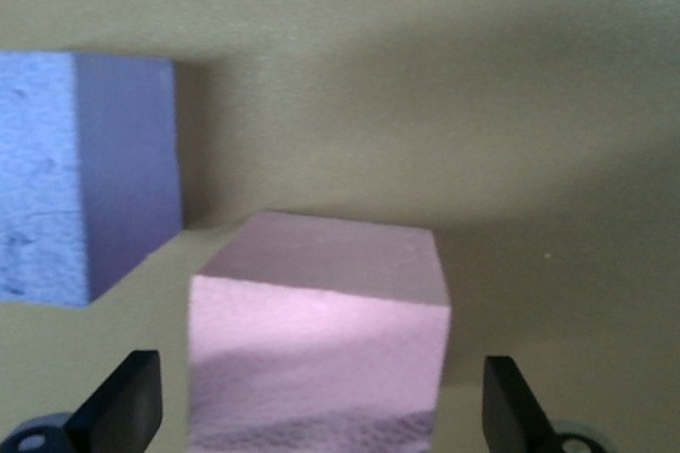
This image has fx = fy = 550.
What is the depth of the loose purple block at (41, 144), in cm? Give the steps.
Physical size ≈ 5.9 cm
Opposite edges: (41, 53), (41, 302)
Size in pixels = 302 - 53 = 249 px
Distance = focal length · physical size / size in pixels = 550 · 5.9 / 249 = 13.0 cm
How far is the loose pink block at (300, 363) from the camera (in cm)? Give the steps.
Physical size ≈ 5.9 cm
Opposite edges: (188, 351), (439, 378)
Size in pixels = √((439 - 188)² + (378 - 351)²) = 252 px
Distance = focal length · physical size / size in pixels = 550 · 5.9 / 252 = 12.9 cm
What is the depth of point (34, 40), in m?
0.183
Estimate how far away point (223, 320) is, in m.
0.127
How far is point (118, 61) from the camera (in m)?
0.142
